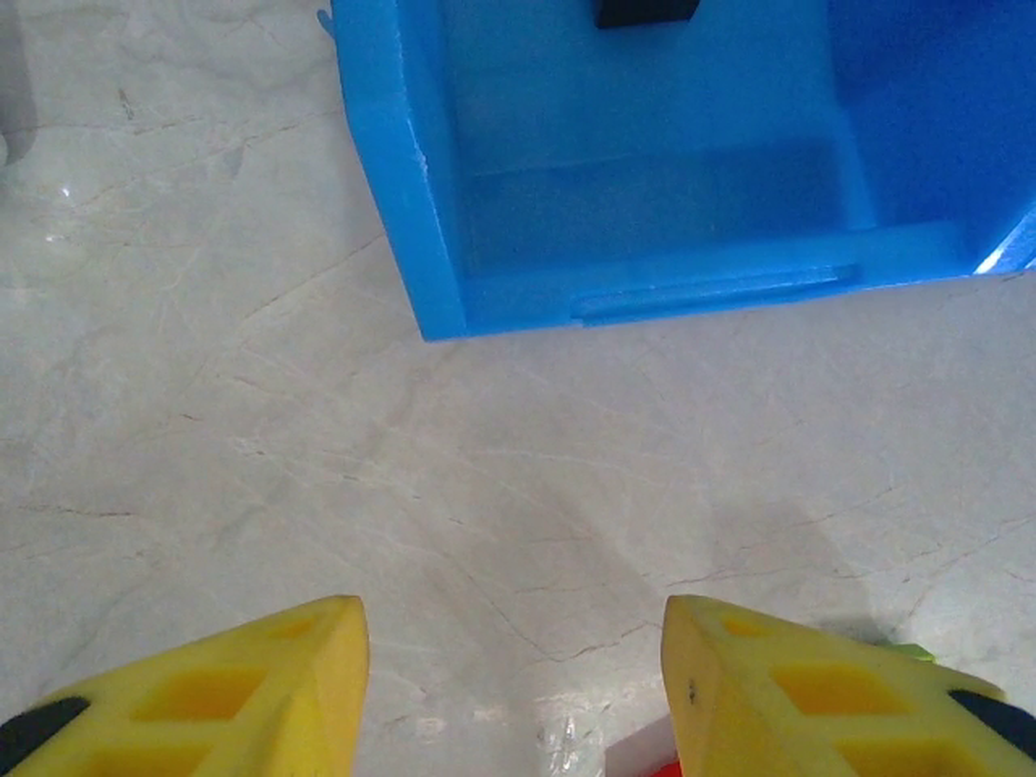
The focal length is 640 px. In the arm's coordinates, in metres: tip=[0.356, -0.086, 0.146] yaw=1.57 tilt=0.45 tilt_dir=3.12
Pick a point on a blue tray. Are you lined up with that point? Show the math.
Blue tray: pixel (753, 152)
Spot straight below the gripper: (507, 491)
Error right in the image ≈ 0.083 m
Error up in the image ≈ 0.113 m
Image right, in the arm's axes = (cos(yaw), sin(yaw)) = (cos(1.57), sin(1.57)) = (0.001, 1.000)
Image up, in the arm's axes = (-sin(yaw), cos(yaw)) = (-1.000, 0.001)
Move = error right × image right + error up × image up = 0.083 × (0.001, 1.000) + 0.113 × (-1.000, 0.001) = (-0.113, 0.083) m
Target = tip + move = (0.356, -0.086) + (-0.113, 0.083) = (0.243, -0.003) m
Distance to move = √((-0.113)² + 0.083²) = 0.140 m
Lined up (within 0.02 m)? 0.140 ≥ 0.02, so no
